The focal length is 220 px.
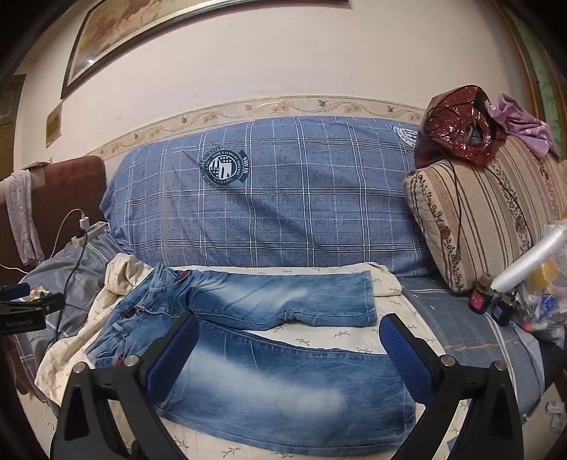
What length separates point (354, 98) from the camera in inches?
28.42

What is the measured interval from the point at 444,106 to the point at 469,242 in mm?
371

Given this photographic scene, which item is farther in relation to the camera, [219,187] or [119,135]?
[119,135]

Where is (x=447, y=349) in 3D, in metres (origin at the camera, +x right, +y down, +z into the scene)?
(0.284, 0.179, 0.280)

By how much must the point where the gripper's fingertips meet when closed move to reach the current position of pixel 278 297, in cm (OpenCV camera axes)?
(-2.1, 7.0, 34.2)

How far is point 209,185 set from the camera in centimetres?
59.7

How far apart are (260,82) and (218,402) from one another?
103.0 cm

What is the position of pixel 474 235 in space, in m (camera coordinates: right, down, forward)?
(0.411, -0.031, 0.346)

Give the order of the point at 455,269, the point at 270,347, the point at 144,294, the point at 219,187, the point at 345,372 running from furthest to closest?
1. the point at 219,187
2. the point at 144,294
3. the point at 455,269
4. the point at 270,347
5. the point at 345,372

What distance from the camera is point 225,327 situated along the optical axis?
383mm

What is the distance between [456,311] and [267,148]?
0.66 meters

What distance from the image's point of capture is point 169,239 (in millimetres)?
611

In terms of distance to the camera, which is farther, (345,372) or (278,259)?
(278,259)

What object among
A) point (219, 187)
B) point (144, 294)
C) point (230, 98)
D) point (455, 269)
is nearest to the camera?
point (455, 269)

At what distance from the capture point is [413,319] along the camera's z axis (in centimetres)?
36.8

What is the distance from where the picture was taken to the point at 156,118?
75.8cm

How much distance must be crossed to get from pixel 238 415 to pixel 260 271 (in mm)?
395

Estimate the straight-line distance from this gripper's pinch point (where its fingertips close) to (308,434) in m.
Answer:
0.21

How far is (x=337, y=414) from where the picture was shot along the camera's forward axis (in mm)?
221

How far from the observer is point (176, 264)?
616mm

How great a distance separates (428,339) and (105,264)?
2.871 ft

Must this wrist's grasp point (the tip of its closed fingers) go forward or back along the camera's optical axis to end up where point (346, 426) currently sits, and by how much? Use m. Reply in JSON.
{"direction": "forward", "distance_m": 0.074}

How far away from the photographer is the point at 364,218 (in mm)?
569

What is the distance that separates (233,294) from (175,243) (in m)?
0.29

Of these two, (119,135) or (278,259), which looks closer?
(278,259)

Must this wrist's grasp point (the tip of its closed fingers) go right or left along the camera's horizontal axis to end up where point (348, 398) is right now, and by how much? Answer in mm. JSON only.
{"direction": "right", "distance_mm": 82}

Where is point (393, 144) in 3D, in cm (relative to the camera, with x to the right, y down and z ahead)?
(32.9, -32.5, 56.0)
